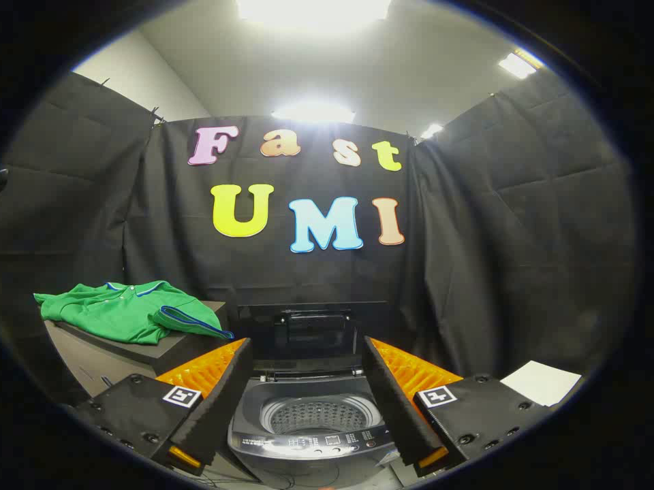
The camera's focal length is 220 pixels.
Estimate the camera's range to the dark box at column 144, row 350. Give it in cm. About 18.0 centimetres
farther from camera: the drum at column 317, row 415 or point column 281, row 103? Point column 281, row 103
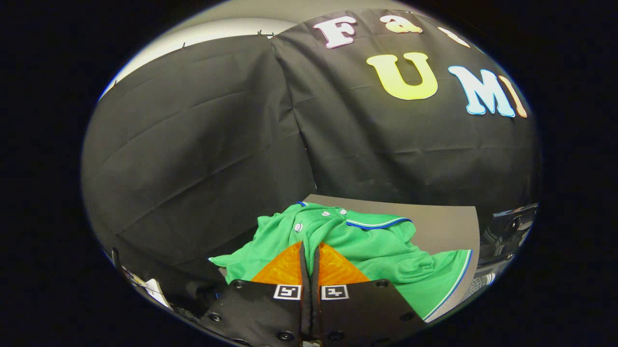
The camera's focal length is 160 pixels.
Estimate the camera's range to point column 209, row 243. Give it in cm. About 52.8 centimetres
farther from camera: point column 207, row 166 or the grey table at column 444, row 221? Point column 207, row 166
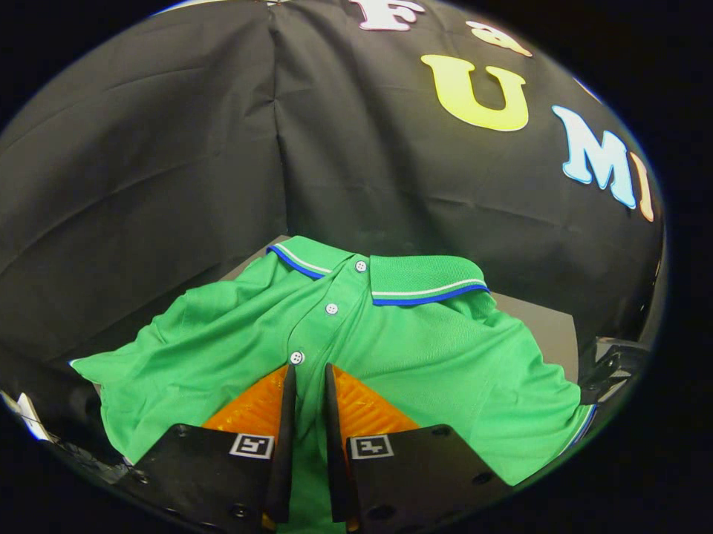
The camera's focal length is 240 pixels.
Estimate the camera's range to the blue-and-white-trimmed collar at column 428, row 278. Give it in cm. About 17.9 centimetres
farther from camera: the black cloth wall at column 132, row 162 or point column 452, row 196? Point column 452, row 196
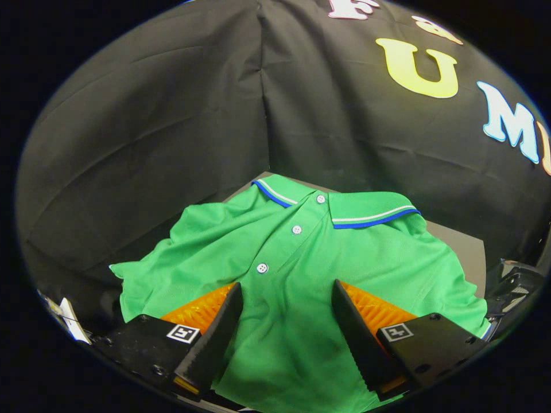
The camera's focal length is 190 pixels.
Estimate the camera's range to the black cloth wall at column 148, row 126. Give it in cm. About 40.8 centimetres
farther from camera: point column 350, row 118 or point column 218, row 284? Point column 350, row 118
